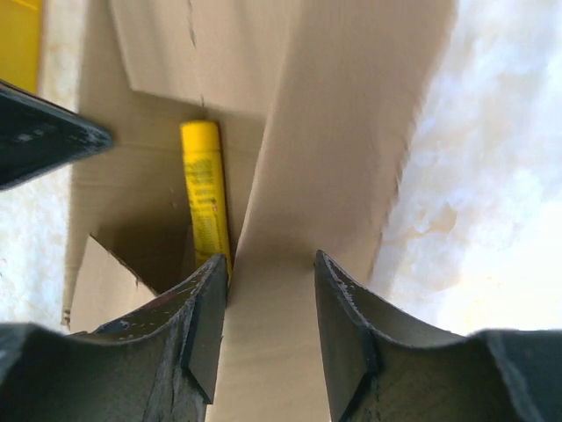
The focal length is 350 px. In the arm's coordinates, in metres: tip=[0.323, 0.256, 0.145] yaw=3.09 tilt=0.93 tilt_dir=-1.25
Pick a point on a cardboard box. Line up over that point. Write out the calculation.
Cardboard box: at (357, 61)
Where the gripper would land: (277, 259)
Gap right in the picture ≈ 0.033 m
Gap up in the picture ≈ 0.085 m
Picture right, in the arm's axes = (cos(yaw), sin(yaw)) = (cos(3.09), sin(3.09)) = (-0.999, 0.052)
Picture up, in the arm's axes = (-sin(yaw), cos(yaw)) = (-0.052, -0.999)
Move = gap right × picture right + gap up × picture up = 0.033 × (-0.999, 0.052) + 0.085 × (-0.052, -0.999) = (-0.037, -0.083) m
Goal = tip + move = (0.323, 0.256) + (-0.037, -0.083) = (0.286, 0.173) m
Length of the move = √((-0.037)² + (-0.083)²) = 0.091 m
Lined up already (within 0.02 m)? 0.091 ≥ 0.02, so no
